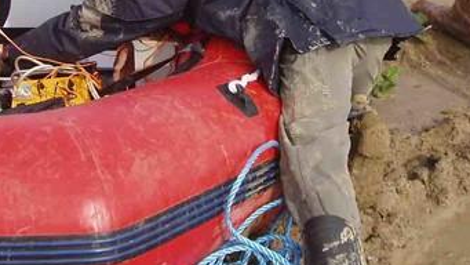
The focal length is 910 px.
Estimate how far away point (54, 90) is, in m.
3.445
